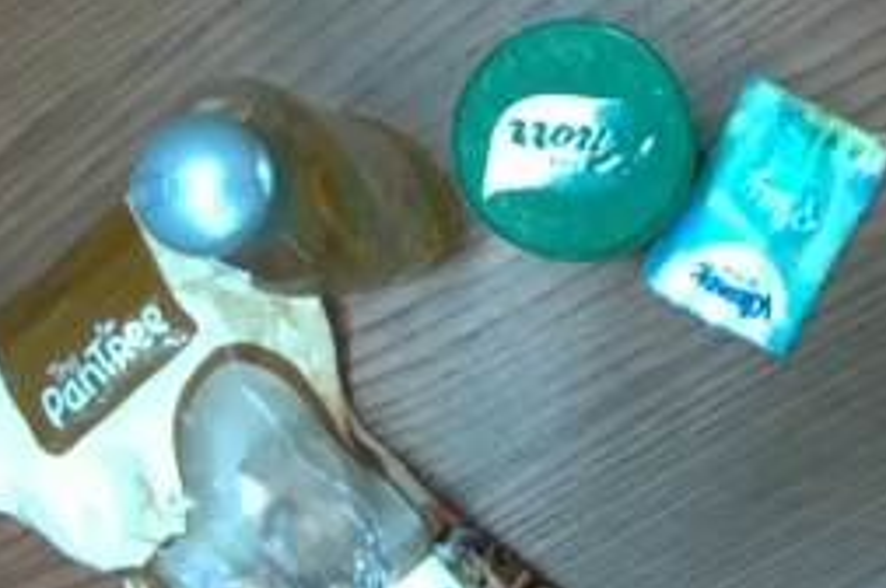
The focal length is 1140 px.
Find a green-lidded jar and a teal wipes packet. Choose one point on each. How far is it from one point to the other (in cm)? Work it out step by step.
Green-lidded jar: at (572, 138), depth ≈ 29.9 cm
Teal wipes packet: at (782, 197), depth ≈ 35.0 cm
Difference across the image ≈ 7.1 cm
Depth difference = 35.0 - 29.9 = 5.1 cm
Total distance = √(difference across the image² + depth difference²) = √(7.1² + 5.1²) = 8.7 cm
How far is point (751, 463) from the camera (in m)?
0.376
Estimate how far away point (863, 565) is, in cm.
37.0
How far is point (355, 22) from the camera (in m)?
0.403
